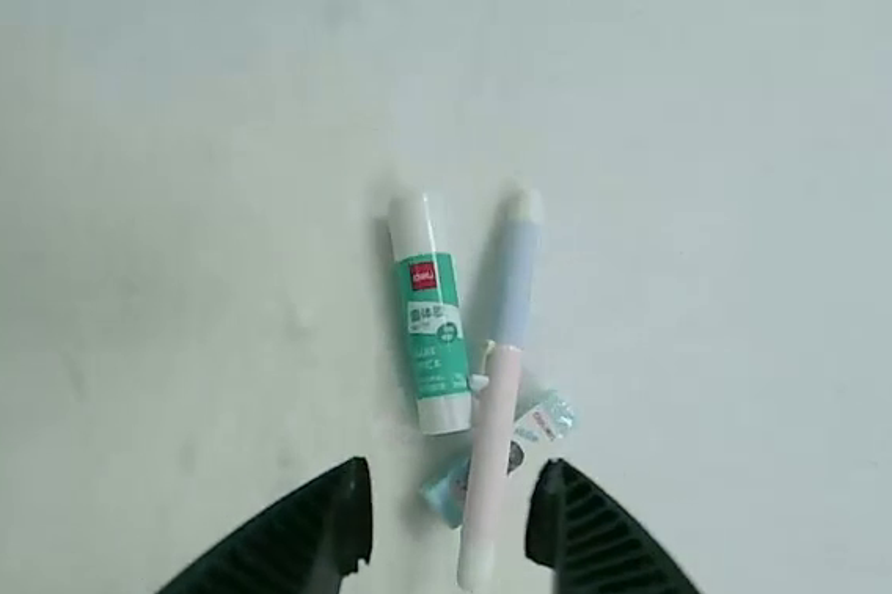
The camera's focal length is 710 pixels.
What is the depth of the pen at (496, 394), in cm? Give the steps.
True span ~ 14.7 cm
Edges: (470, 590), (525, 190)
Span in pixels = sqrt((525 - 470)**2 + (590 - 190)**2) = 404 px
Depth = focal length * true span / span in pixels = 710 * 14.7 / 404 = 25.8 cm
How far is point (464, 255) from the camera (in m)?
0.261
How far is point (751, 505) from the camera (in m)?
0.280
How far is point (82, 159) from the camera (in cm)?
23.7
